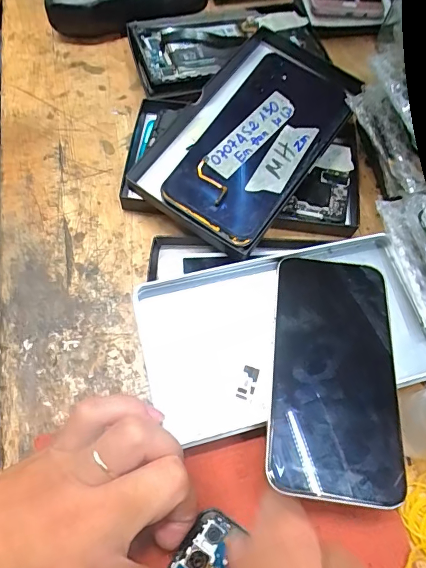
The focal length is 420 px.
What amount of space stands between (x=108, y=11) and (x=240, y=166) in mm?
179

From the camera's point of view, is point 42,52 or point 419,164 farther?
point 42,52

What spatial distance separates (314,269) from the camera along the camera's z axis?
276 millimetres

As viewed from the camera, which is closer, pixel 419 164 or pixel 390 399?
pixel 390 399

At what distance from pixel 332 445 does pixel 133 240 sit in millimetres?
191

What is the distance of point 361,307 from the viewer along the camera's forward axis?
0.257m

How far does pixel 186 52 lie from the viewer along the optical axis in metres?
0.341

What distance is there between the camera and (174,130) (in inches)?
12.13

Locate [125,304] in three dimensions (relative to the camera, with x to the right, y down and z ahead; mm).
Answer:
(-61, 14, 291)

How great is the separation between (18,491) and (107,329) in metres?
0.110

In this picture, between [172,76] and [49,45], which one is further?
[49,45]

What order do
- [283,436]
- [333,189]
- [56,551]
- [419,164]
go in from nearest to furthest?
[56,551]
[283,436]
[419,164]
[333,189]

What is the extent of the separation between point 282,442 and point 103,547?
0.097 meters

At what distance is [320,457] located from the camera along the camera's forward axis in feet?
0.702

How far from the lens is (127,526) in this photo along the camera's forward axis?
0.187m

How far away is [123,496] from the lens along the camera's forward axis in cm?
18.9

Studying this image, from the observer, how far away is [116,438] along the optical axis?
197 millimetres

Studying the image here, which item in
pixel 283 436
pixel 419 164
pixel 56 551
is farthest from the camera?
pixel 419 164

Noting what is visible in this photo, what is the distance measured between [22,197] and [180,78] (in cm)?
15.7

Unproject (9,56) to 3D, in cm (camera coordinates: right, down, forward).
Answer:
(-18.0, -20.0, 36.9)

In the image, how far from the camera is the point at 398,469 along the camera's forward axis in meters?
0.211

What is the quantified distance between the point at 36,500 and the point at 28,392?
86mm

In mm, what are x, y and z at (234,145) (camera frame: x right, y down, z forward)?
(16, -99, 299)
